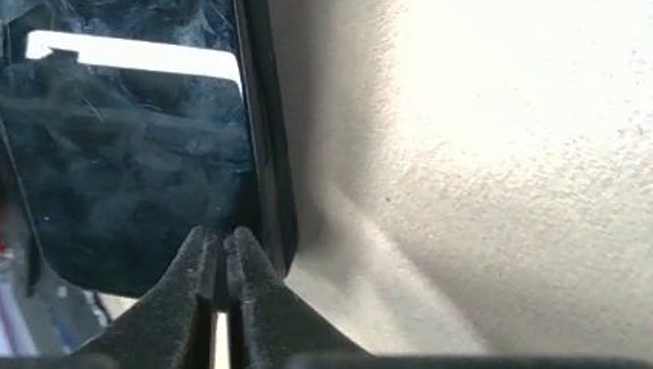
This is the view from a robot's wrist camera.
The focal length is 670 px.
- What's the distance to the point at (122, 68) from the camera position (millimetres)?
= 139
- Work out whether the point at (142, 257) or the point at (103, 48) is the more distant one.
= point at (142, 257)
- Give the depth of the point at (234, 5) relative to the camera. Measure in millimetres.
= 127
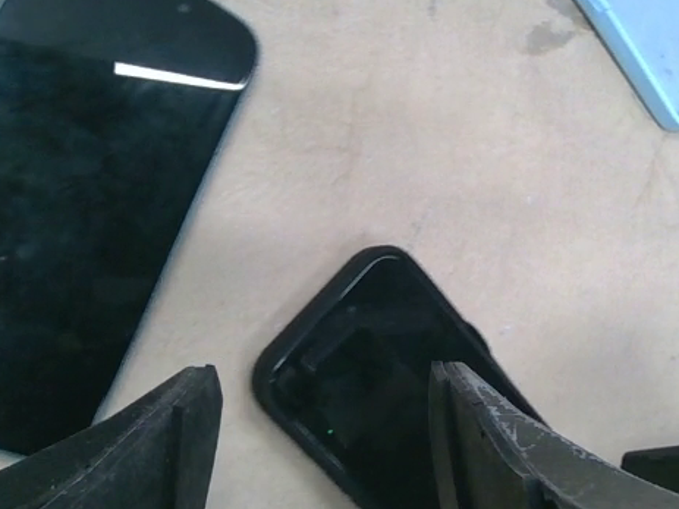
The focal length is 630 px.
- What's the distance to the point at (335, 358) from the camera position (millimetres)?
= 216
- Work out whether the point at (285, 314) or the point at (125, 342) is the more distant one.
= point at (285, 314)
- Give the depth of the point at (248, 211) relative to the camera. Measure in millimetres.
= 213
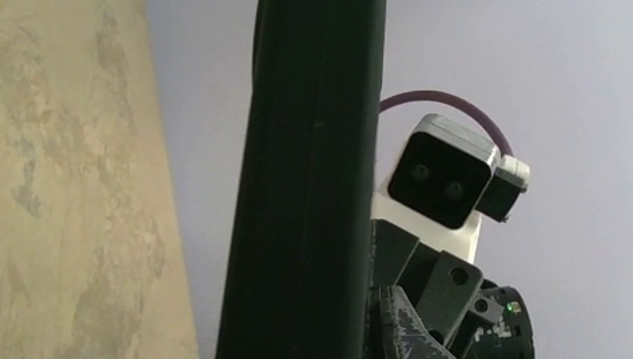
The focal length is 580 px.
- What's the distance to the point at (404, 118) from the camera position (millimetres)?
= 791
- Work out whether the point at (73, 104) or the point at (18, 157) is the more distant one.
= point at (73, 104)
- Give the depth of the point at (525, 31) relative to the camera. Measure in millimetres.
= 785
